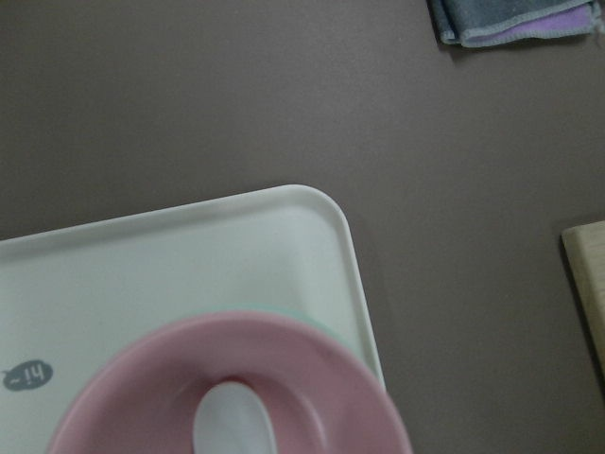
Operator: How far apart, point to point, are the point at (367, 183) and the point at (15, 332)?
(A) 12 centimetres (B) 24 centimetres
Robot: (B) 24 centimetres
Operator: Distance of the point at (15, 332) from the lens?
(A) 27 centimetres (B) 49 centimetres
Robot: (A) 27 centimetres
Operator: Please give distance of the point at (229, 254) from the point at (200, 211). Measure in cm. Round it.
Robot: 3 centimetres.
